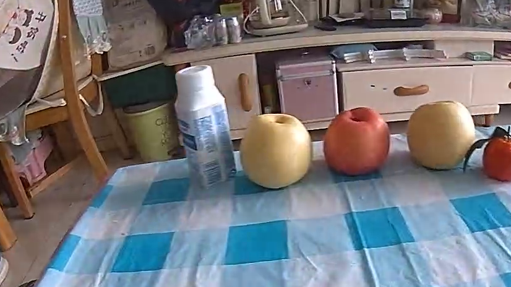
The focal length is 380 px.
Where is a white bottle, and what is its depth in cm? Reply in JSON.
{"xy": [205, 127], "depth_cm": 39.4}
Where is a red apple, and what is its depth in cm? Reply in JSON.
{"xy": [357, 141], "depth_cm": 39.4}
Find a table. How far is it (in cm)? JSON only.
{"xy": [283, 269], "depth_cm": 30.9}
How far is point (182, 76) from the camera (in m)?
0.37
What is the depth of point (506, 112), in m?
1.57
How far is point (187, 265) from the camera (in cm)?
32.1
